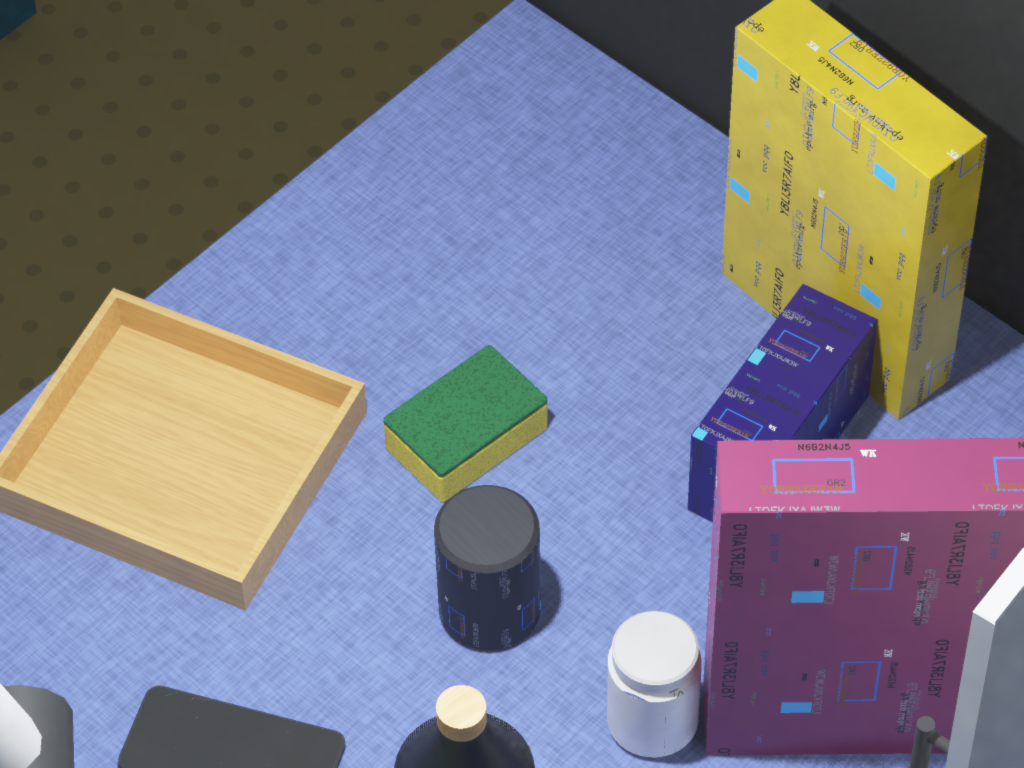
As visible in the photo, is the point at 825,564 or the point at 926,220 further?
the point at 926,220

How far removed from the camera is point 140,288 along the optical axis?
3.686 m

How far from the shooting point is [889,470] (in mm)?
2133

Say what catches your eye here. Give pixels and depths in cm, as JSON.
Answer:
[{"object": "box", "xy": [850, 191], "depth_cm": 239.3}, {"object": "can", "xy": [488, 567], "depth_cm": 232.8}]

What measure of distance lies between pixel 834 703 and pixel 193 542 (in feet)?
1.623

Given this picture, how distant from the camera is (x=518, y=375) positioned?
2.511 metres

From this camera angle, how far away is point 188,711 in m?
2.379

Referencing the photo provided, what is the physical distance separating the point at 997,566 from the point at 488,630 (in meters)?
0.401

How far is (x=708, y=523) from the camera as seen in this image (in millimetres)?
2477

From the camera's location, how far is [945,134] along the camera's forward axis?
232.5 centimetres

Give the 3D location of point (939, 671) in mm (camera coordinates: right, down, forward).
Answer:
(288, 194, 2270)

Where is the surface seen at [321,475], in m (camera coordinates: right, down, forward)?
(-0.141, 0.068, 2.492)

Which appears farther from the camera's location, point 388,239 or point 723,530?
point 388,239

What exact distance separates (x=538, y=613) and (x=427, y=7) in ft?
5.343

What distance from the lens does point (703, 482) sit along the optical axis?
244.4 cm

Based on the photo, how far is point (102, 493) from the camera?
98.32 inches

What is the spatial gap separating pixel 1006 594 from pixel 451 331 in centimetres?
83.9

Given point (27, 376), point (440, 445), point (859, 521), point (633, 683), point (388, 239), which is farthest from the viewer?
point (27, 376)
